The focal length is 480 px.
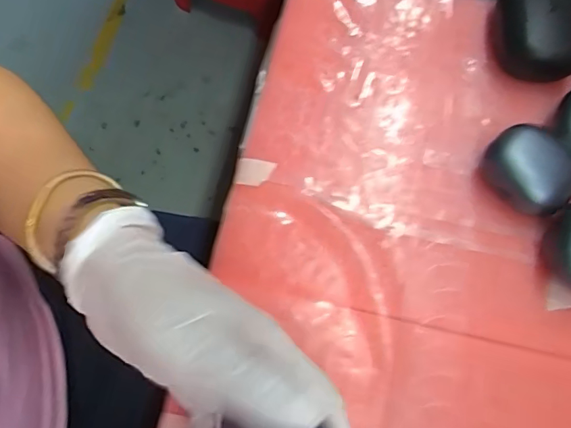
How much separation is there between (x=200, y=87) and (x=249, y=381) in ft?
3.616

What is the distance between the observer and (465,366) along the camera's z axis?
0.899 feet

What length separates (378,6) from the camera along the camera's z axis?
0.368m

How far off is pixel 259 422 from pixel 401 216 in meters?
0.177

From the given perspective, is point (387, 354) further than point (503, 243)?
No

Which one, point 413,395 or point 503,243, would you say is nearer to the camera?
point 413,395

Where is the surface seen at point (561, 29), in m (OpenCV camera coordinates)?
(0.184, -0.124, 0.324)

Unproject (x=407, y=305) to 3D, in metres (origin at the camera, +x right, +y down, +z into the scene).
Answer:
(0.072, 0.054, 0.286)

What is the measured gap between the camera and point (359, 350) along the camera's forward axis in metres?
0.275

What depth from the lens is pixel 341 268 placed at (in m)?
0.292

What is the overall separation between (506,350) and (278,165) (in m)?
0.177

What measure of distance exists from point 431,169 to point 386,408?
15.3 cm

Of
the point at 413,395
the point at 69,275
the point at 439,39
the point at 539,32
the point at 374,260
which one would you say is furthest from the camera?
the point at 439,39

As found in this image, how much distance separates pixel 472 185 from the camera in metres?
0.316

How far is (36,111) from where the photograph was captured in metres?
0.292

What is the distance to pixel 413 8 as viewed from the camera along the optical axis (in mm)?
370

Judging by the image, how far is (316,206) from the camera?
30.8 centimetres

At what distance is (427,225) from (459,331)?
0.220 feet

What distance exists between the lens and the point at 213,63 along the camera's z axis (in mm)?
1212

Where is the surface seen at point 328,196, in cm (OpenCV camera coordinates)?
(2.8, -1.1, 31.1)

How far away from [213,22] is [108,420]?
1.080 metres

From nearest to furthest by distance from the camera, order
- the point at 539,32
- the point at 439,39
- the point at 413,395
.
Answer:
the point at 413,395
the point at 539,32
the point at 439,39
